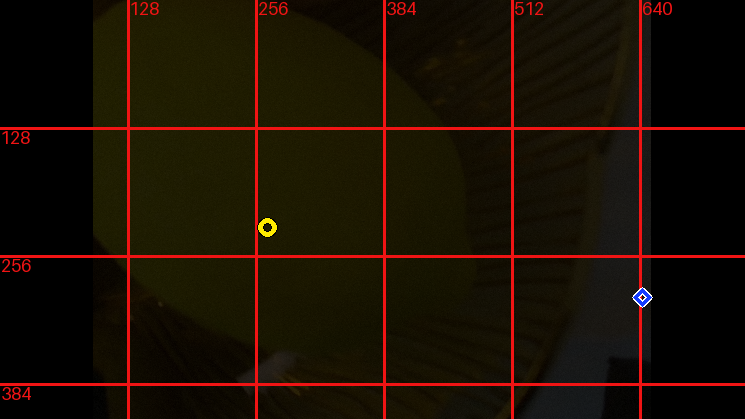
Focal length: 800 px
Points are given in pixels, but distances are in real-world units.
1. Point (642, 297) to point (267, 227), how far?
11.0 cm
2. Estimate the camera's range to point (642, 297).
19.9 cm
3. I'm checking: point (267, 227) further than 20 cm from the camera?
no
